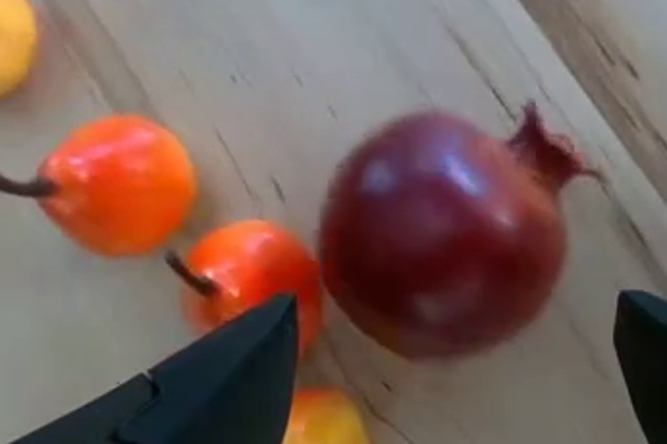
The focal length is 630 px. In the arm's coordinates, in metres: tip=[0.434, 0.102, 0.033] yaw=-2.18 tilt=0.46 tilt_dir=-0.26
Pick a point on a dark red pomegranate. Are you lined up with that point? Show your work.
Dark red pomegranate: pixel (444, 236)
Where the gripper would land: (470, 313)
Offset right in the picture: about -0.003 m
Offset up in the picture: about 0.014 m
Picture right, in the arm's axes = (cos(yaw), sin(yaw)) = (cos(-2.18), sin(-2.18)) = (-0.572, -0.820)
Picture up, in the arm's axes = (-sin(yaw), cos(yaw)) = (0.820, -0.572)
Move = offset right * picture right + offset up * picture up = -0.003 * (-0.572, -0.820) + 0.014 * (0.820, -0.572) = (0.013, -0.006) m
Goal = tip + move = (0.434, 0.102) + (0.013, -0.006) = (0.447, 0.096) m
Distance to move = sqrt(0.013^2 + (-0.006)^2) = 0.014 m
Lined up (within 0.02 m)? 0.014 < 0.02, so yes
